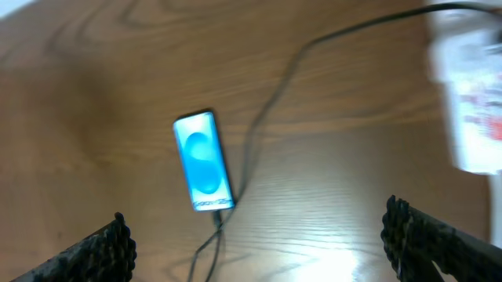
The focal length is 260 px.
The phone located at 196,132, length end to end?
16.1 cm
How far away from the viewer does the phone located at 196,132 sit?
40.8 cm
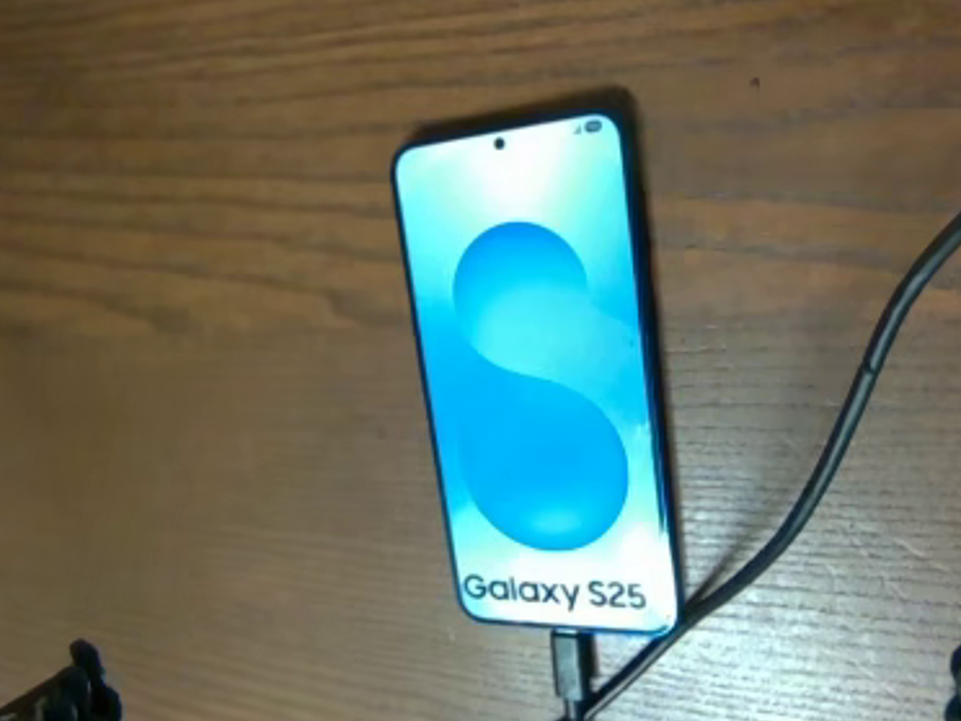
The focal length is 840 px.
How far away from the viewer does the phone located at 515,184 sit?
24.2 cm
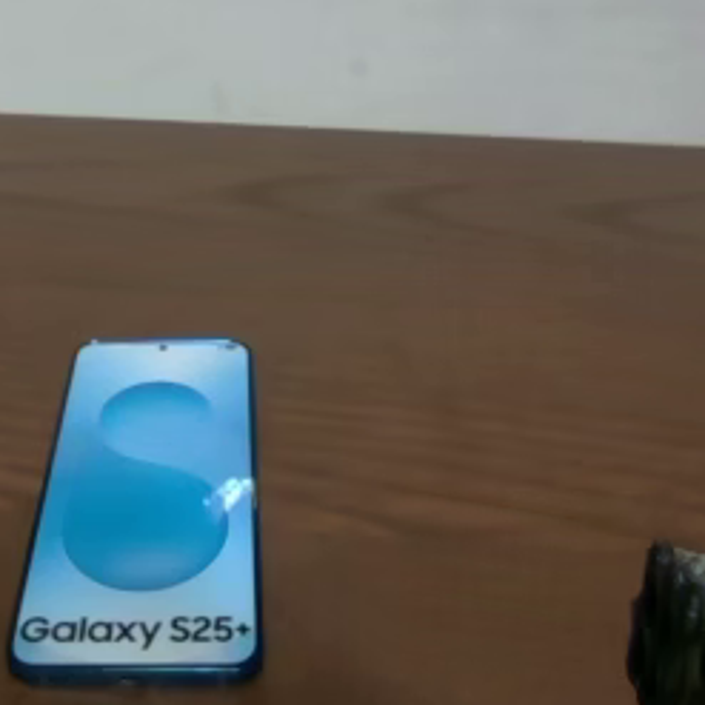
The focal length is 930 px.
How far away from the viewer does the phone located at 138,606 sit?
28.1 cm
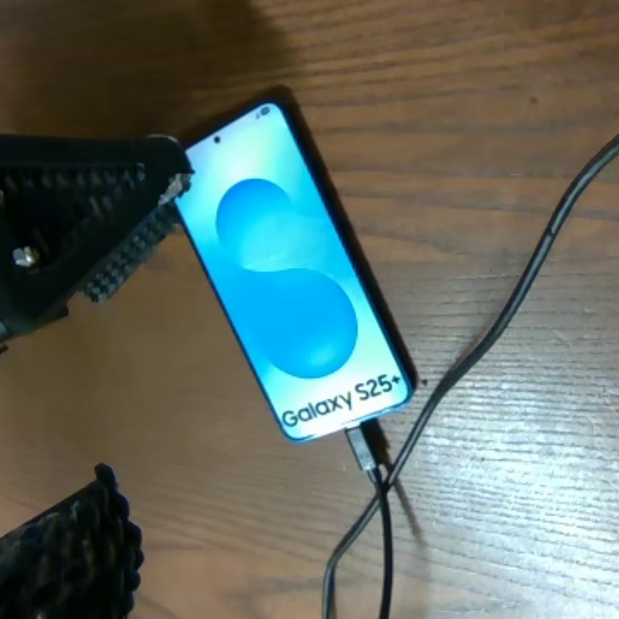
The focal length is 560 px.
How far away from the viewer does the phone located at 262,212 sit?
26.8 cm
